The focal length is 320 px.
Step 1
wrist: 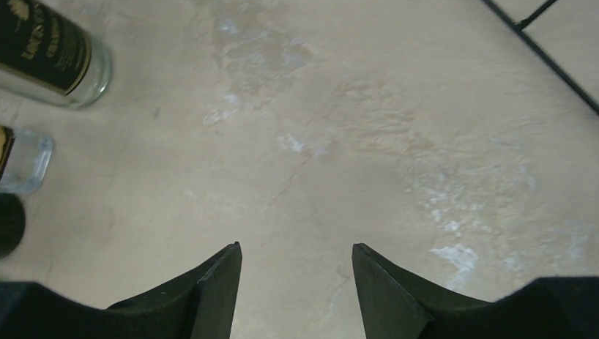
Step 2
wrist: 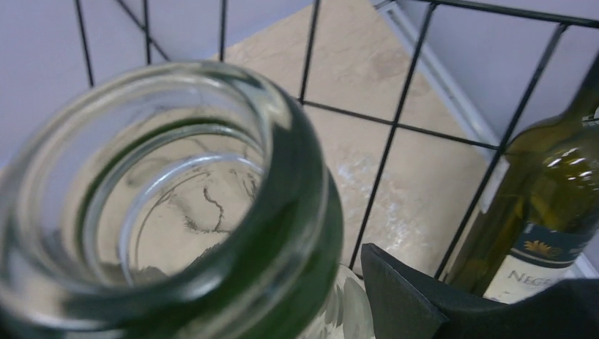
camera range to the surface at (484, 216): 253 mm
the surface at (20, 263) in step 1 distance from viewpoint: 321 mm
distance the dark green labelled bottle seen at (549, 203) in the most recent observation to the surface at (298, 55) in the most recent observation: 352 mm
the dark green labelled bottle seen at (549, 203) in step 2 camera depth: 212 mm
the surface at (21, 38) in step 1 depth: 236 mm
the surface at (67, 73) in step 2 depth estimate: 409 mm
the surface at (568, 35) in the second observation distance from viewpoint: 276 mm
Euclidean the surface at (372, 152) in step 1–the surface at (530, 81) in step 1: 133 mm
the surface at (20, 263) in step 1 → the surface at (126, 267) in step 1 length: 125 mm
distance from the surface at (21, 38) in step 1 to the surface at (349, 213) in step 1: 283 mm
